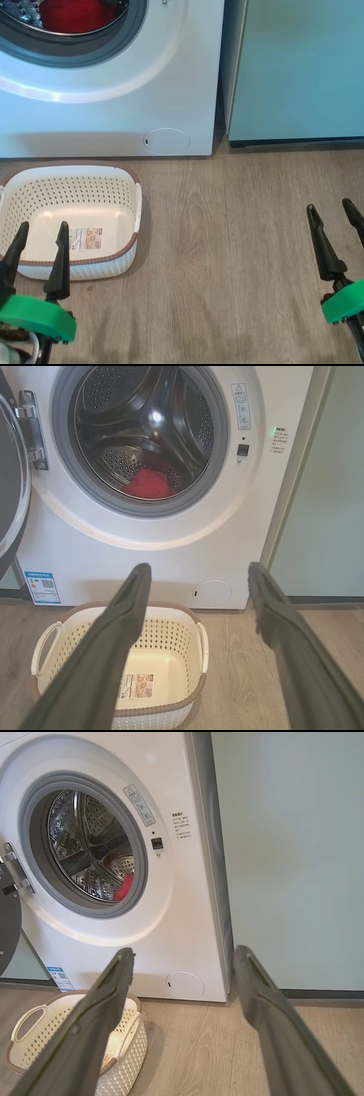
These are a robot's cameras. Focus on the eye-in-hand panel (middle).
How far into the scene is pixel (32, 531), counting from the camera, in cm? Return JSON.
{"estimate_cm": 59.4}
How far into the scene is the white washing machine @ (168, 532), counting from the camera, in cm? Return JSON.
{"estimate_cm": 61.5}
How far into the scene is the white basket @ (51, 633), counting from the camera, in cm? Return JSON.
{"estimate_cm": 52.4}
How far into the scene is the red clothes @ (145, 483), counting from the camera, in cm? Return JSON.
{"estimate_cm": 55.2}
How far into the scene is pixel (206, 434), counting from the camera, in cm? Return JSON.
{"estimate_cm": 48.5}
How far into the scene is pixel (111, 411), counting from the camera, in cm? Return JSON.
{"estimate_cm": 47.5}
